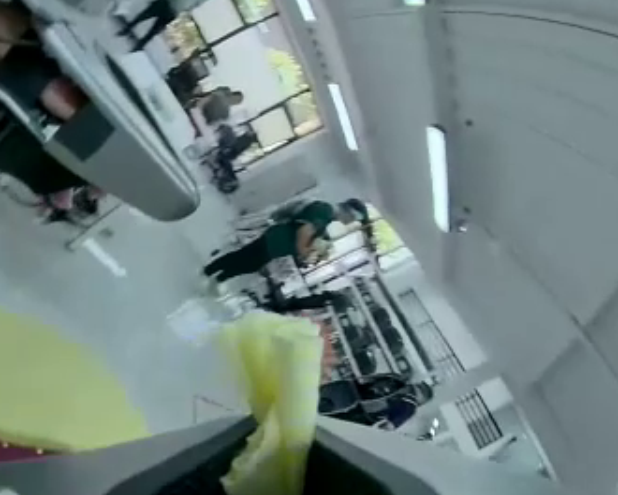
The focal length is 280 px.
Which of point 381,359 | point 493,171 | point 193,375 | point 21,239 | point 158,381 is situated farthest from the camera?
point 381,359

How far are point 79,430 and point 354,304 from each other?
3748 mm

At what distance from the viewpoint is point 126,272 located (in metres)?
1.610

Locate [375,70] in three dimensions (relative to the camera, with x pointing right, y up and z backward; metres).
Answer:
(0.839, 2.178, -3.201)

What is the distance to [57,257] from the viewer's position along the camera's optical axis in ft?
3.598

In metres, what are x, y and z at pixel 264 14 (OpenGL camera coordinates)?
(-0.648, 3.949, -4.038)

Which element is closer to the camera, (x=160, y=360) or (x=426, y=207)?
(x=160, y=360)

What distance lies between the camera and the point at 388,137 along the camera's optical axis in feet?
12.652

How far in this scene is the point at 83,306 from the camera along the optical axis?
1146 millimetres

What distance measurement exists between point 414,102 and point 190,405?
11.309 ft

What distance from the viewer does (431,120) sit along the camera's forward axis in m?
2.419

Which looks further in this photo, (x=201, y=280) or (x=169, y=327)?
(x=201, y=280)

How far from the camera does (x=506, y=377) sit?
2813 millimetres

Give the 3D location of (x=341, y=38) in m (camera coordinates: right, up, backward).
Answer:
(0.493, 2.868, -3.460)

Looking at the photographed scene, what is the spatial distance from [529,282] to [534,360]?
101.0cm

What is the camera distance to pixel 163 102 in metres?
1.265

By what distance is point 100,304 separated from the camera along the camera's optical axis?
4.153ft

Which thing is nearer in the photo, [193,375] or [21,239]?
[21,239]

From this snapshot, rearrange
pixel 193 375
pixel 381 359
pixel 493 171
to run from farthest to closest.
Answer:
pixel 381 359
pixel 493 171
pixel 193 375

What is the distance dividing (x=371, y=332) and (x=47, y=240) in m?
3.403

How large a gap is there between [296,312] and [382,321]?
3.661 ft

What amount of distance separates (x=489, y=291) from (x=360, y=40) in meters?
3.393

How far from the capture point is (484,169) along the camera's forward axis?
2356mm
